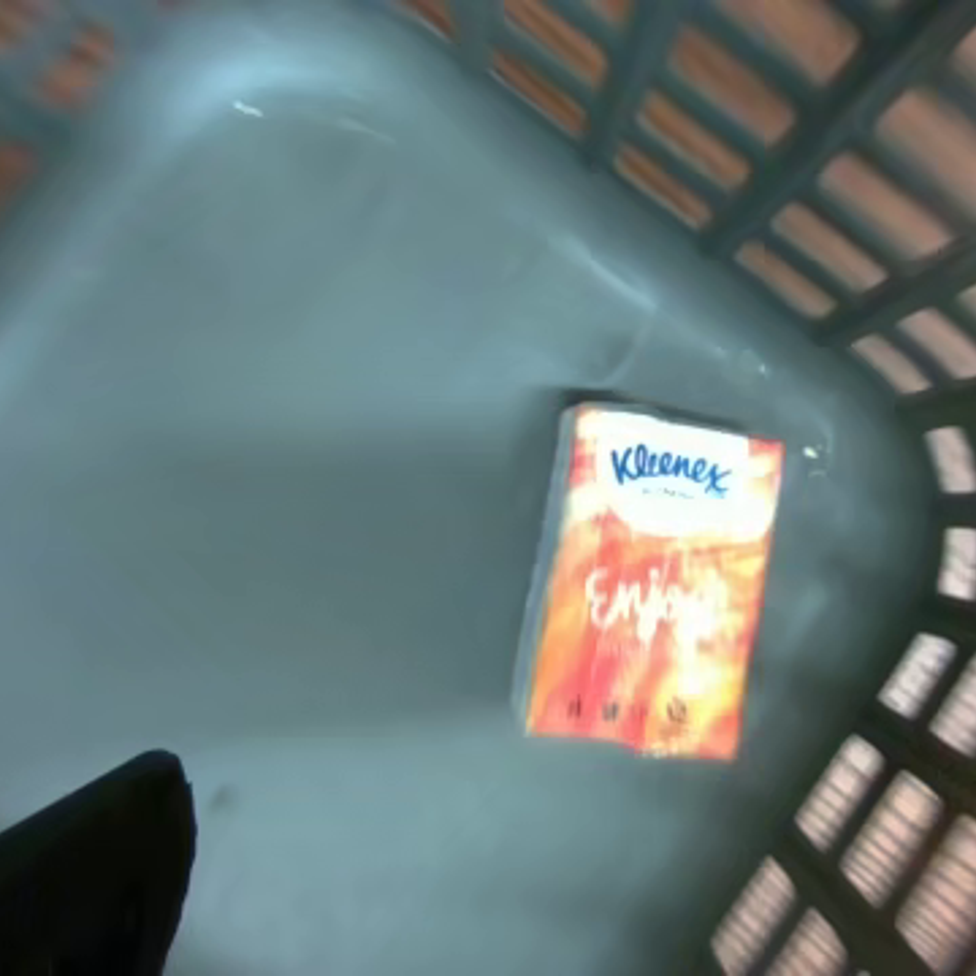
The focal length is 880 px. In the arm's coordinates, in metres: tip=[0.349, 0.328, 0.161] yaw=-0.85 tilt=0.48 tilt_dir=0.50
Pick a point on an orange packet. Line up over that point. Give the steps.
Orange packet: pixel (649, 586)
Spot straight below the gripper: (534, 645)
Offset right in the image ~ 0.026 m
Offset up in the image ~ 0.013 m
Image right, in the arm's axes = (cos(yaw), sin(yaw)) = (cos(-0.85), sin(-0.85)) = (0.660, -0.751)
Image up, in the arm's axes = (-sin(yaw), cos(yaw)) = (0.751, 0.660)
Move = offset right * image right + offset up * image up = 0.026 * (0.660, -0.751) + 0.013 * (0.751, 0.660) = (0.027, -0.011) m
New position = tip + move = (0.349, 0.328) + (0.027, -0.011) = (0.376, 0.317) m
Length of the move = sqrt(0.027**2 + (-0.011)**2) = 0.029 m
Already lined up (within 0.02 m)? 0.029 >= 0.02, so no
